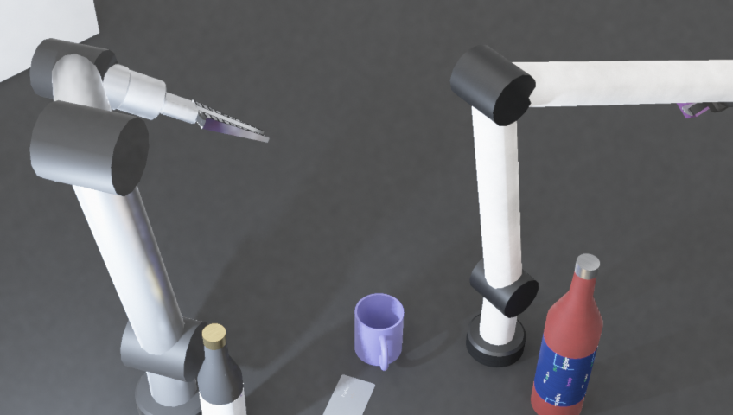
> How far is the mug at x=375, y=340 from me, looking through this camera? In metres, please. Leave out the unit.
1.57
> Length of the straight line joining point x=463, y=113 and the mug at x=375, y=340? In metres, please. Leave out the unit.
0.65
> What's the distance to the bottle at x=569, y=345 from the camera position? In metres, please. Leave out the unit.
1.42
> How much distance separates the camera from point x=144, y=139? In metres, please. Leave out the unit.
1.15
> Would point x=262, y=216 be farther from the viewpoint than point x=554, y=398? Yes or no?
Yes
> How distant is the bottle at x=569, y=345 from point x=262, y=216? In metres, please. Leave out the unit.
0.65
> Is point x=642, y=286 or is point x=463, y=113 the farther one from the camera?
point x=463, y=113
